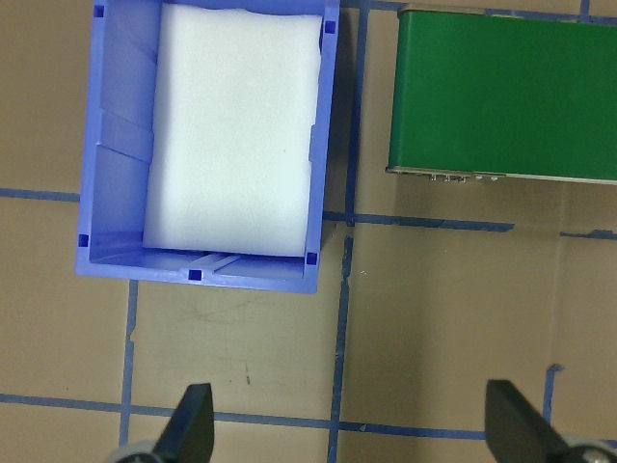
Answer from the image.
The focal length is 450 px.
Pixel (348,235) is 0 mm above the table.
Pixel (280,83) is 30 mm above the table.
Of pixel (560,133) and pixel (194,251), pixel (194,251) is lower.
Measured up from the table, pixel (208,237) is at 35 mm.
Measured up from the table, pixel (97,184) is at 132 mm.
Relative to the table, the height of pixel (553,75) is 69 mm.
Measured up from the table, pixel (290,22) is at 29 mm.
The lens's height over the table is 506 mm.
